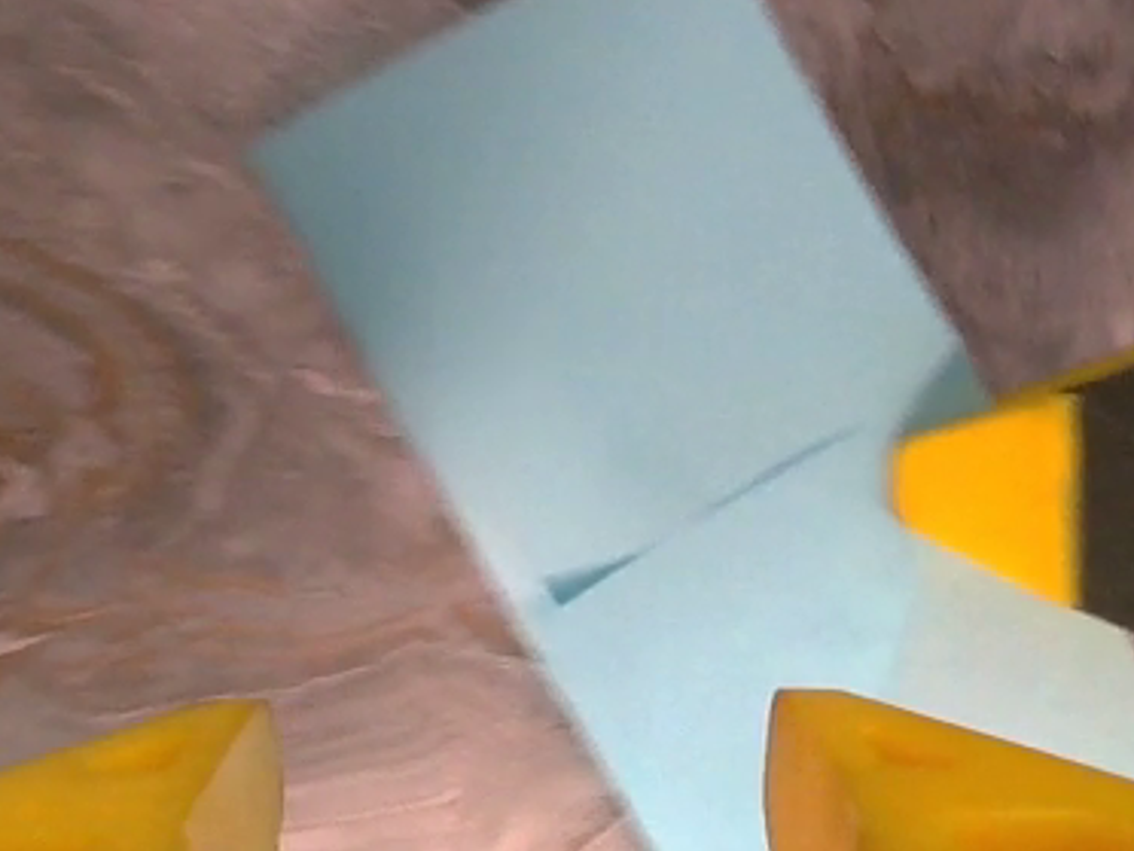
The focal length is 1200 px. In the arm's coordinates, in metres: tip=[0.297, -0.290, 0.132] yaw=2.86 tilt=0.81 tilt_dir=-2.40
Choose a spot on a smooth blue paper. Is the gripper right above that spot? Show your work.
Smooth blue paper: at (623, 285)
Going straight down, the gripper lands at: (171, 664)
Gap right in the image ≈ 0.075 m
Gap up in the image ≈ 0.068 m
Image right, in the arm's axes = (cos(yaw), sin(yaw)) = (cos(2.86), sin(2.86)) = (-0.961, 0.278)
Image up, in the arm's axes = (-sin(yaw), cos(yaw)) = (-0.278, -0.961)
Move = gap right × image right + gap up × image up = 0.075 × (-0.961, 0.278) + 0.068 × (-0.278, -0.961) = (-0.091, -0.044) m
Goal = tip + move = (0.297, -0.290) + (-0.091, -0.044) = (0.206, -0.334) m
Length of the move = √((-0.091)² + (-0.044)²) = 0.101 m
Lined up (within 0.02 m)? 0.101 ≥ 0.02, so no
